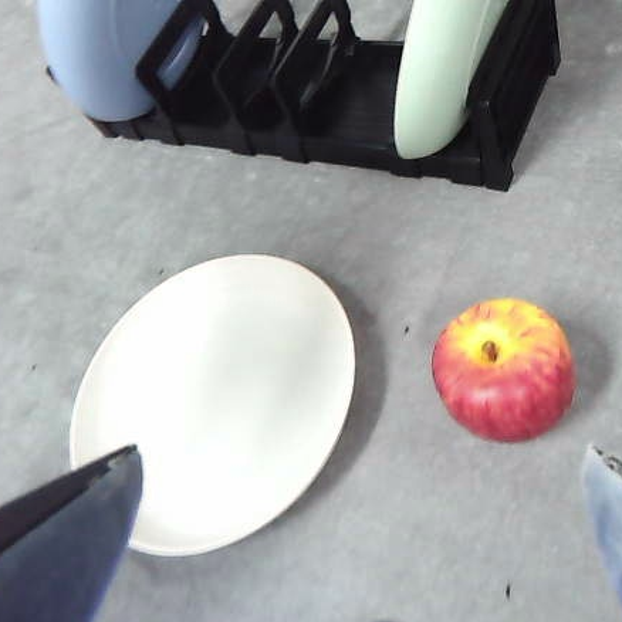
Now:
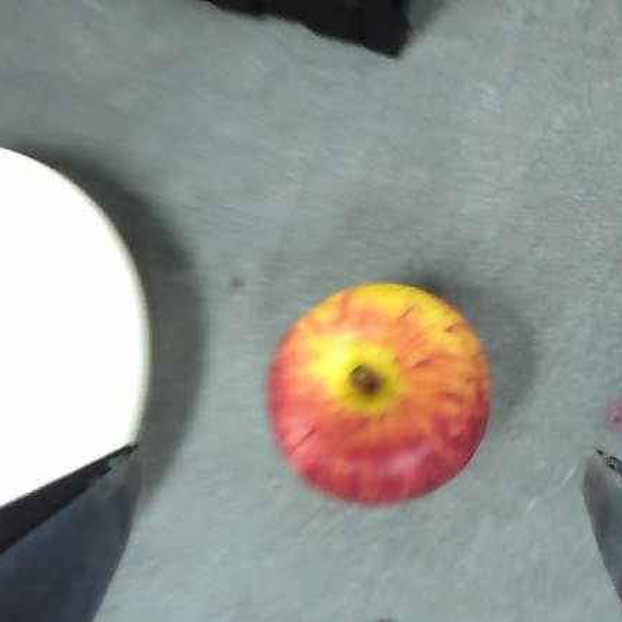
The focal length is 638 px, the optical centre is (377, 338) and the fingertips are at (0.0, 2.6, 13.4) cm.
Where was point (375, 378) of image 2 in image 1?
[497, 347]
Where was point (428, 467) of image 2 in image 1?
[531, 394]
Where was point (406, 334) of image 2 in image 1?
[514, 319]
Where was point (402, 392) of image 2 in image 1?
[513, 351]
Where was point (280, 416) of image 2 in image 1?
[440, 372]
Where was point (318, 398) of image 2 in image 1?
[463, 359]
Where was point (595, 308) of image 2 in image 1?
out of view
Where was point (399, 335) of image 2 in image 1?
[510, 320]
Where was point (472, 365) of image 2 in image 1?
[556, 336]
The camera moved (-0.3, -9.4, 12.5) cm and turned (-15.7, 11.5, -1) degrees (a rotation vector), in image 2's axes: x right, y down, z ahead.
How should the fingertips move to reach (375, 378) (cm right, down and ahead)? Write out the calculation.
Match in image 1: (497, 347)
Lens distortion: small
Corrected for the turn = (497, 347) rotated by (15.7, -11.5, 1) degrees = (370, 170)
Parallax in y = 170 - 378 = -208 px
Pixels from centre = 170 - 338 = -168 px
Depth = (focal length · move down - pixels from centre · move ahead) / parallax = (638 · (-9.4) - (-168) · 12.5) / (-208) = (-5997.2 - (-2100)) / (-208) = -3897.2 / (-208) = 18.7 cm
Right of the camera = (x - centre x) · depth / focal length = (375 - 377) · 18.7 / 638 = -0.1 cm
Down from the camera = (y - centre y) · depth / focal length = (378 - 338) · 18.7 / 638 = 1.2 cm
Offset = (right, down, depth) - fingertips = (-0.1, 1.2, 18.7) - (0.0, 2.6, 13.4) = (-0.1, -1.4, 5.3) cm
If I closed now, would that point be between the fingertips? no
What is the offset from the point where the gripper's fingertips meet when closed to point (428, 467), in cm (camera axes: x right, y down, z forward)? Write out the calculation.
Match in image 1: (531, 394)
Lens distortion: small
Corrected for the turn = (531, 394) rotated by (15.7, -11.5, 1) degrees = (401, 219)
Parallax in y = 219 - 467 = -248 px
Pixels from centre = 219 - 338 = -119 px
Depth = (focal length · move down - pixels from centre · move ahead) / parallax = (638 · (-9.4) - (-119) · 12.5) / (-248) = (-5997.2 - (-1487.5)) / (-248) = -4509.7 / (-248) = 18.2 cm
Right of the camera = (x - centre x) · depth / focal length = (428 - 377) · 18.2 / 638 = 1.5 cm
Down from the camera = (y - centre y) · depth / focal length = (467 - 338) · 18.2 / 638 = 3.7 cm
Offset = (right, down, depth) - fingertips = (1.5, 3.7, 18.2) - (0.0, 2.6, 13.4) = (1.5, 1.1, 4.8) cm
If I closed now, would that point be between the fingertips? no
